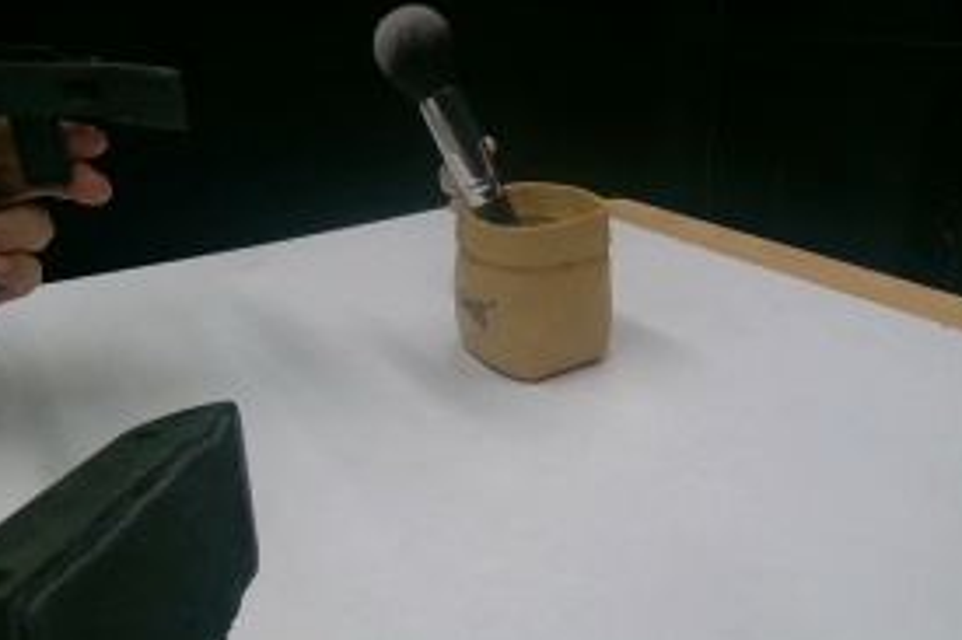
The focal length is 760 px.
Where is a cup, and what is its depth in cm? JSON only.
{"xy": [533, 299], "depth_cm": 34.7}
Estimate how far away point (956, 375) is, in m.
0.365
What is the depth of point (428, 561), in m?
0.254
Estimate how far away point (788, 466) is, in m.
0.300
